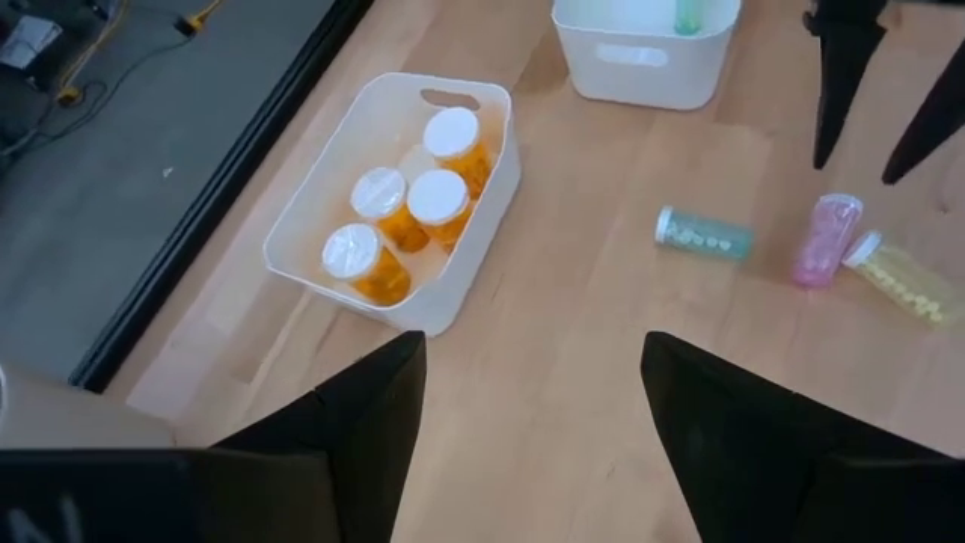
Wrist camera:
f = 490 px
Compared with the jaws, the pink bottle at x=836, y=213 is further to the right in the image.
To avoid the translucent teal bottle at x=698, y=234, the gripper should sidestep left.
